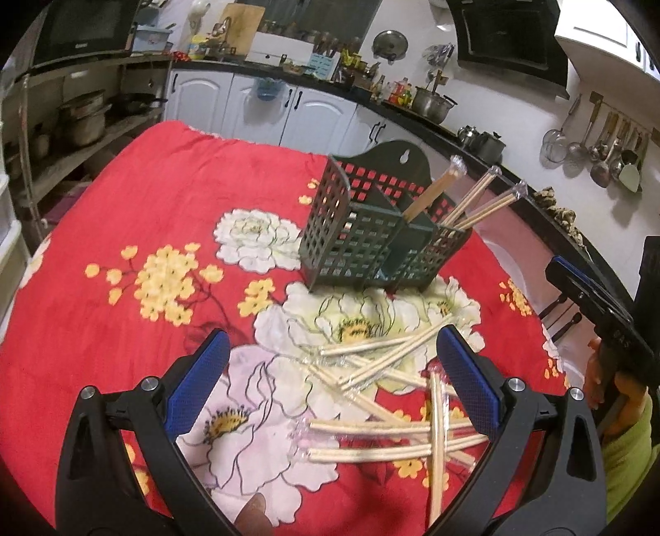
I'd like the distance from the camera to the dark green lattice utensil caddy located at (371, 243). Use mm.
244
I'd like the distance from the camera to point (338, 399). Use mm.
182
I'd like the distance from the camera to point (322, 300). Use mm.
254
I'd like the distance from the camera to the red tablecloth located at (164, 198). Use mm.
279
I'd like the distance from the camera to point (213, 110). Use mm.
1270
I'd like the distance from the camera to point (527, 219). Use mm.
450
